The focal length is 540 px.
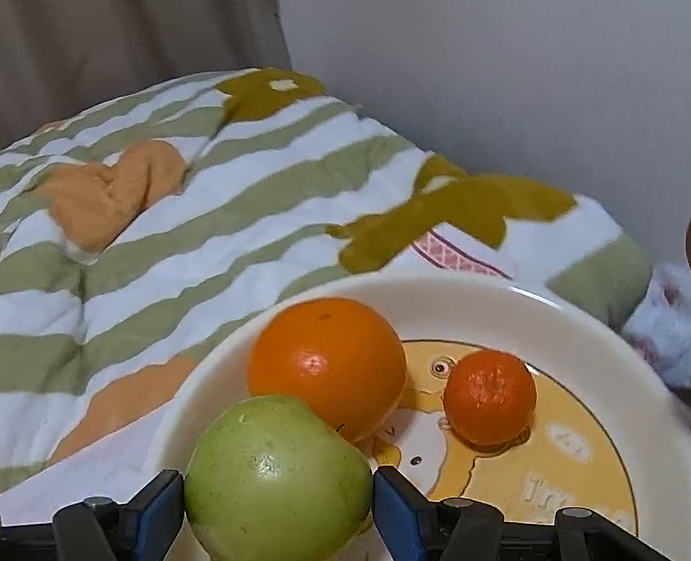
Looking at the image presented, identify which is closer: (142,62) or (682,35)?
(682,35)

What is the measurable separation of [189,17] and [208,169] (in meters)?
0.68

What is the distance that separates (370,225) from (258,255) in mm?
126

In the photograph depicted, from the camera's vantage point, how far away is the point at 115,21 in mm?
1071

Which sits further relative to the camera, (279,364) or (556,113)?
(556,113)

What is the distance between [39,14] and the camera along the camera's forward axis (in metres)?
0.94

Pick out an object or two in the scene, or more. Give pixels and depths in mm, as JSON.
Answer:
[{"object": "cream plate", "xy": [666, 433], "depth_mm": 173}, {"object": "orange", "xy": [328, 367], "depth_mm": 185}, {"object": "mandarin", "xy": [489, 396], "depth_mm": 190}, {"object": "green apple", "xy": [278, 485], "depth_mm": 123}]

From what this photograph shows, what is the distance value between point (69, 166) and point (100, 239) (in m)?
0.18

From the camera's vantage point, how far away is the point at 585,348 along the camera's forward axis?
211 millimetres

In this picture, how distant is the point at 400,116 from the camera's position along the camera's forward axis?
995 mm

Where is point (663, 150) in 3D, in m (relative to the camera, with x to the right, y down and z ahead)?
(0.396, -0.172, 0.580)

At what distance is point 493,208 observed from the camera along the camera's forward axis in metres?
0.46

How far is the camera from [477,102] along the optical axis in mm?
820

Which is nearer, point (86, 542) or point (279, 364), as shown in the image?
point (86, 542)

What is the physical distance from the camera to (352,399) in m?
0.18

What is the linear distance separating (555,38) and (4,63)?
1.06 m

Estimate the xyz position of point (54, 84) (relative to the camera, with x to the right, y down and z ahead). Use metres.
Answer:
(-0.636, -0.469, 1.055)

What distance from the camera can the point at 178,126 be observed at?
818mm
